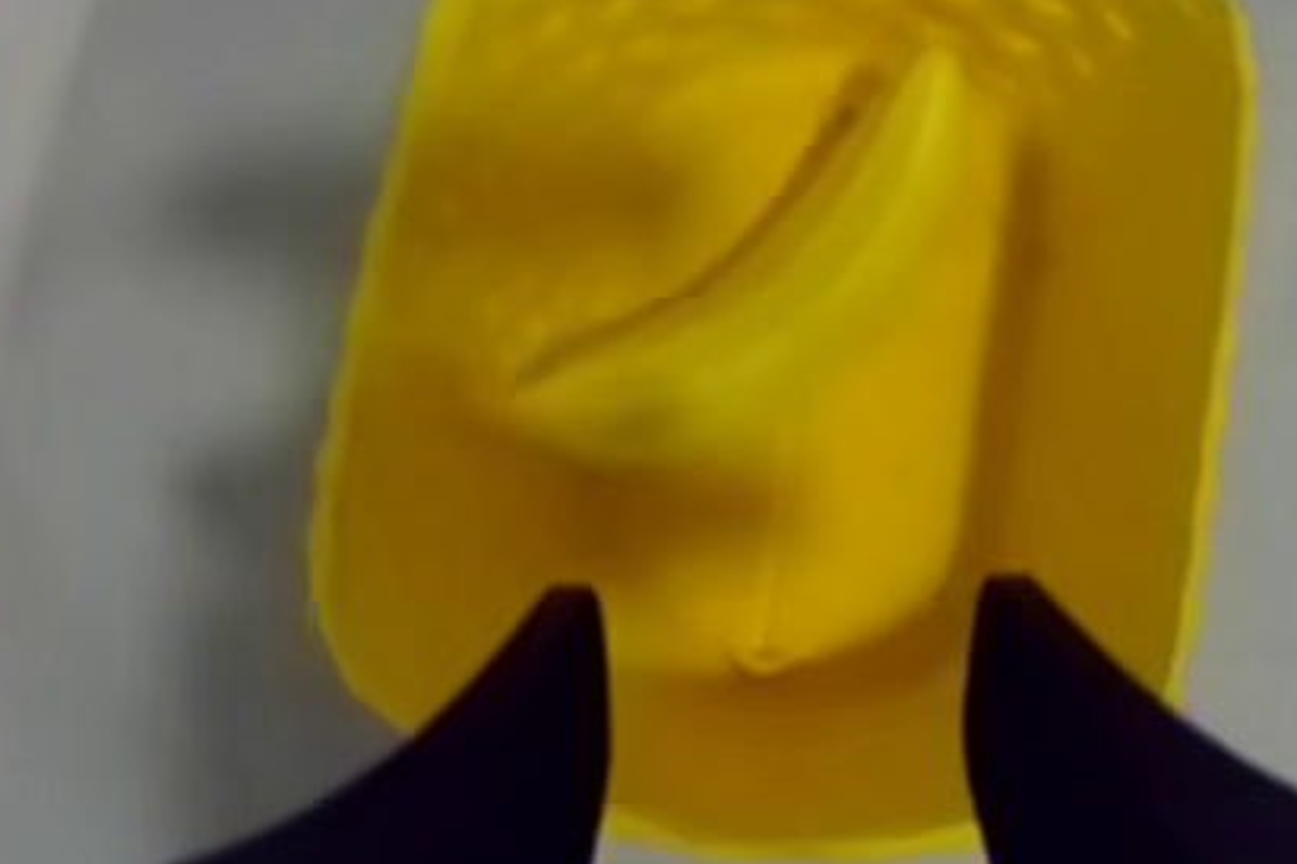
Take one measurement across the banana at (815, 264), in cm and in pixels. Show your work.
Physical size ≈ 14.6 cm
Endpoints: (582, 455), (962, 145)
Size in the image = √((962 − 582)² + (455 − 145)²) = 490 px
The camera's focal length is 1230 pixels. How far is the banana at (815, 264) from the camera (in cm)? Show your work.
Depth = focal length × physical size ÷ size in the image = 1230 × 14.6 ÷ 490 = 36.6 cm
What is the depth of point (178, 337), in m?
0.387
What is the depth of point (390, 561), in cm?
27.7
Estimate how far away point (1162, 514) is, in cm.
25.1
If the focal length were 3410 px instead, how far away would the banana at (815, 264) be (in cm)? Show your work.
Depth = focal length × physical size ÷ size in the image = 3410 × 14.6 ÷ 490 = 101.6 cm
